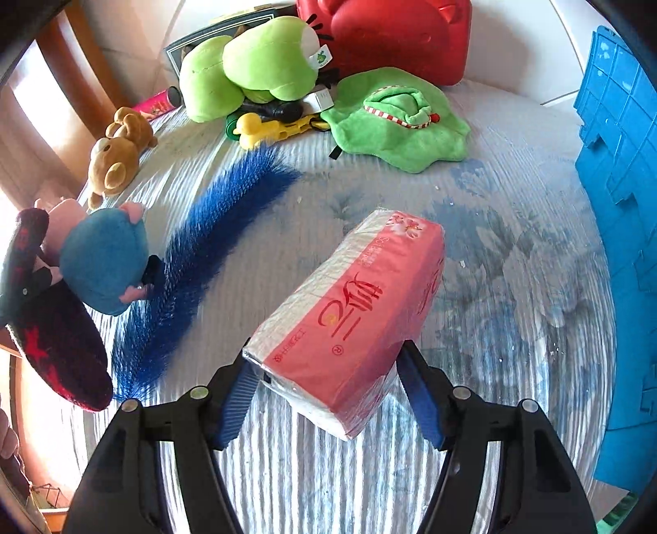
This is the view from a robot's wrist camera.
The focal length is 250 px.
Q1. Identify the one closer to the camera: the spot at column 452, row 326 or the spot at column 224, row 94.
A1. the spot at column 452, row 326

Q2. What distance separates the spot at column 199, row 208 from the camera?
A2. 25.2 cm

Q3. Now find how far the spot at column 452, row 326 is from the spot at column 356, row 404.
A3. 14.0 cm

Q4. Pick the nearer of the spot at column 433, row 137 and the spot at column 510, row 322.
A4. the spot at column 510, row 322

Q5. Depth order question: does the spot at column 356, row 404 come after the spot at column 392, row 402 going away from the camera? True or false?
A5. false

